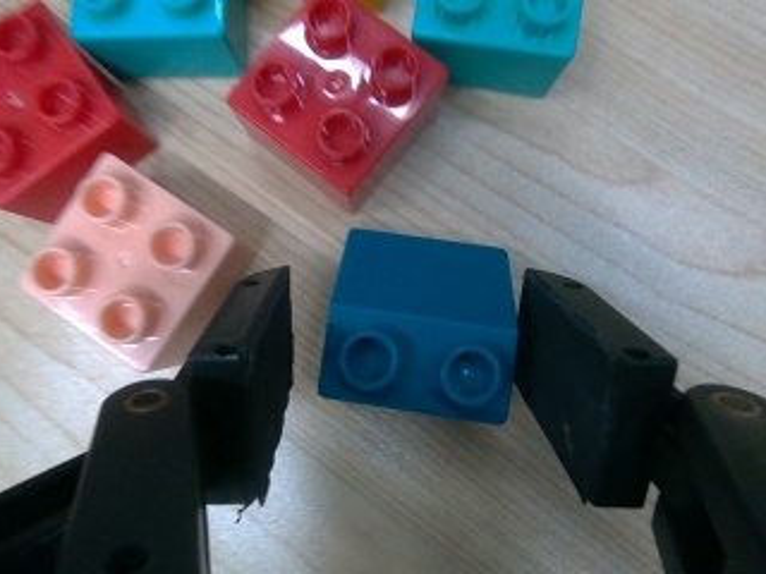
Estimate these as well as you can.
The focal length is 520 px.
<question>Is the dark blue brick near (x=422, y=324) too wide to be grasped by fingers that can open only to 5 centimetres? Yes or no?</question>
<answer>no</answer>
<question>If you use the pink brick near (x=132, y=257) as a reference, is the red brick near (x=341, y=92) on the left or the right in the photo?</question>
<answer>right</answer>
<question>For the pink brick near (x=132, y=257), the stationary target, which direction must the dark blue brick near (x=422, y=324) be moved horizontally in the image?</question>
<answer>left</answer>
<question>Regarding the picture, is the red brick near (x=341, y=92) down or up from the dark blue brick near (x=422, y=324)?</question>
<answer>up</answer>
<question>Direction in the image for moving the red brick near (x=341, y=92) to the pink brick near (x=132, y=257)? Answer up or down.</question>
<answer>down</answer>
